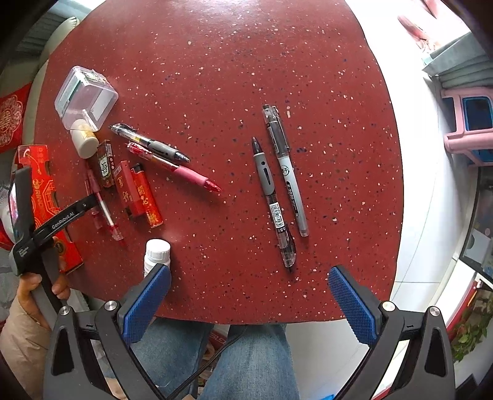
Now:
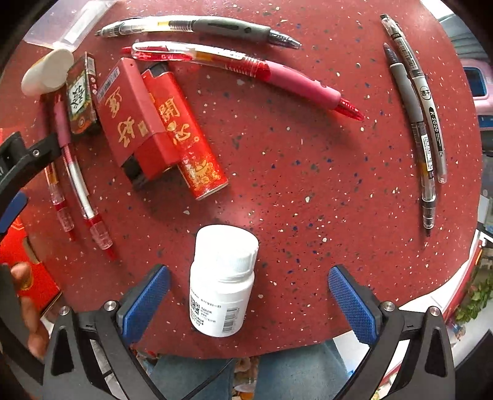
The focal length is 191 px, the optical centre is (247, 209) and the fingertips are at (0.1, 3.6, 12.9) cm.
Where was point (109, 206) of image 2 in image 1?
[120, 222]
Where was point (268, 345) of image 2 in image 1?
[189, 314]
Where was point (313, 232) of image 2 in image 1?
[198, 251]
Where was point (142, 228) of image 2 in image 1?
[132, 234]
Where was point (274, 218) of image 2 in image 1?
[181, 241]
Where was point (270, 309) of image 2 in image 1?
[185, 287]
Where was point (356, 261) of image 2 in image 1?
[228, 274]
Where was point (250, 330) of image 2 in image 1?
[177, 299]
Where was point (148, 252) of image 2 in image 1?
[135, 245]
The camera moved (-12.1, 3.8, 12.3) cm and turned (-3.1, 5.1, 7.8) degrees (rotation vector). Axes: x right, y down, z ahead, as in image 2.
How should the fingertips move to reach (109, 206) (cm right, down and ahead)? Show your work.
Same point in image 1: (120, 222)
Lens distortion: too large to triangulate
Depth ≈ 11.5 cm
Right of the camera ≈ -10.2 cm
Down from the camera ≈ -0.3 cm
Offset = (right, down, depth) − fingertips = (-10.2, -0.3, 11.5) − (0.1, 3.6, 12.9) = (-10.3, -3.9, -1.4) cm
Is that point where the fingertips would close? no
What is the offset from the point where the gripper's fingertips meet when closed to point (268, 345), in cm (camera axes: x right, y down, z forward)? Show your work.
Same point in image 1: (189, 314)
Lens distortion: too large to triangulate
Depth ≈ 15.9 cm
Right of the camera ≈ 2.1 cm
Down from the camera ≈ 13.9 cm
Offset = (right, down, depth) − fingertips = (2.1, 13.9, 15.9) − (0.1, 3.6, 12.9) = (2.0, 10.3, 3.0) cm
Is that point where the fingertips would close? no
